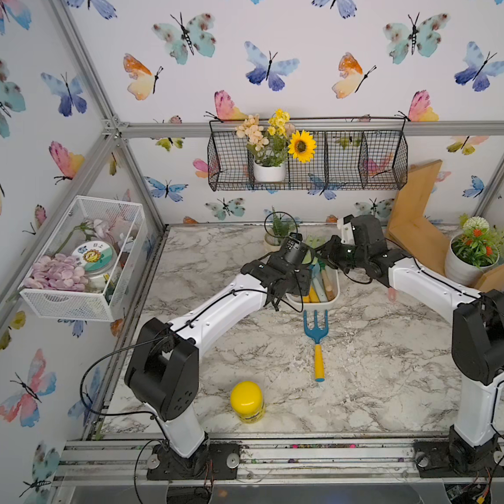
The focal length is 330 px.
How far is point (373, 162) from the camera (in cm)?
102.2
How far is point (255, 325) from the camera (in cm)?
98.2
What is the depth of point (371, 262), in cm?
71.6
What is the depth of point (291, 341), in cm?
94.5
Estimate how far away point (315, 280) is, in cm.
104.0
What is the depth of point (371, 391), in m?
0.857
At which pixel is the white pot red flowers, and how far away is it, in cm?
(478, 248), 84.1 cm
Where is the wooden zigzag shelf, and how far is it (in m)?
(426, 241), 1.089 m
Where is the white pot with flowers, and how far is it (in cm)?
(268, 144), 87.5 cm
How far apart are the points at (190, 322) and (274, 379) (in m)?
0.461
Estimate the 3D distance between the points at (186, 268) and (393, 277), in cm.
73.0
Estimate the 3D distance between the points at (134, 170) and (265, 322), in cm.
63.5
